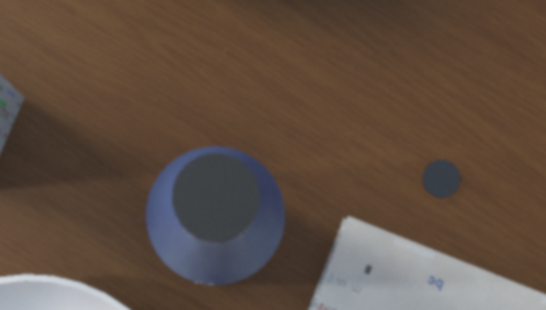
Depth-wise, which is further back, the coin near column 441, row 179 or the bottle near column 215, row 215? coin
Checking: how far is point column 479, row 71 from my camera right now? Use cm. Number only. 59.0
So how far away from us is point column 96, row 11 in this picture? Use cm. Number only. 58.1
How far apart are the bottle near column 215, row 215 and the coin near column 441, row 179 in real space, point to point? Use cm. Number only. 26.6
Checking: how far is point column 416, row 254 from my camera right now? Use cm. Number only. 55.5
What's the depth of point column 14, row 284 in this frame? Use cm. Number only. 52.1
